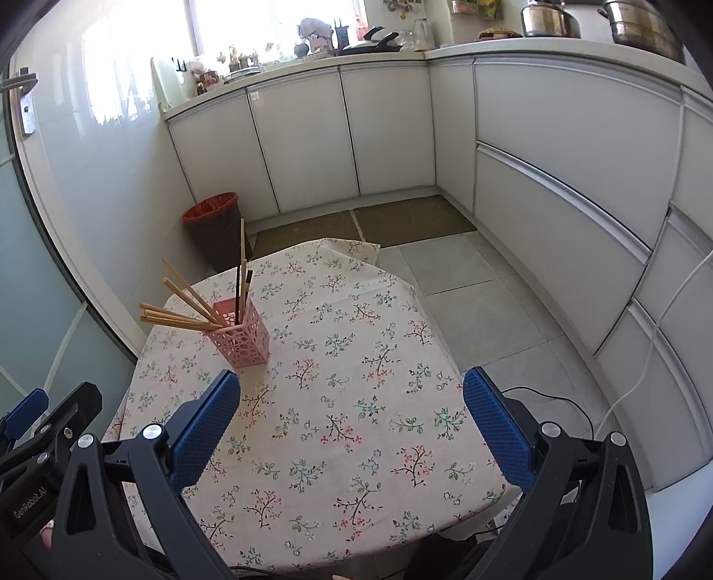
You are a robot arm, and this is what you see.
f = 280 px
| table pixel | column 357, row 449 |
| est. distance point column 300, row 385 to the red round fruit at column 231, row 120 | Not visible |
